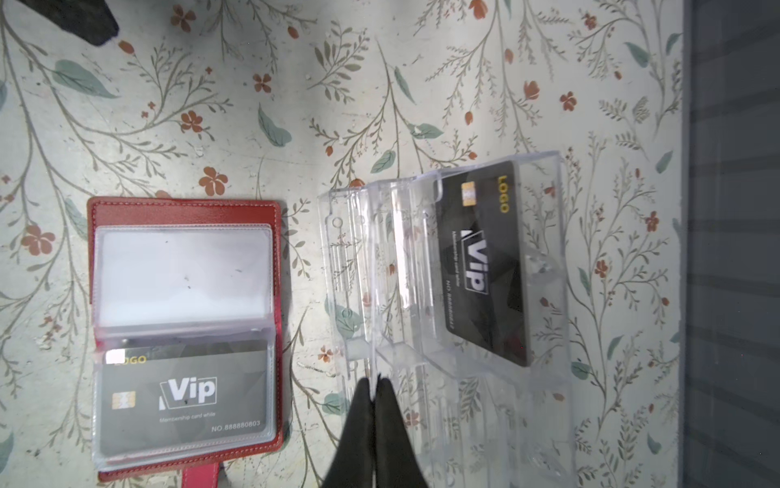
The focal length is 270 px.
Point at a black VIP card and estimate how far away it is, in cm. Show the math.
Pixel: (180, 393)
Edge pixels: (179, 344), (189, 442)
Apparent span = sqrt((189 - 179)^2 + (442 - 344)^2) = 99 px
Real span ≈ 5.5 cm
Depth = focal length * real span / apparent span = 270 * 5.5 / 99 = 15.0 cm
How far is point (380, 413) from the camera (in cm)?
7.4
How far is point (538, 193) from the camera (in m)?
0.235
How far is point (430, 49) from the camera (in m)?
0.207
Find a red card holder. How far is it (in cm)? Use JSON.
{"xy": [109, 210], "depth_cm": 15.8}
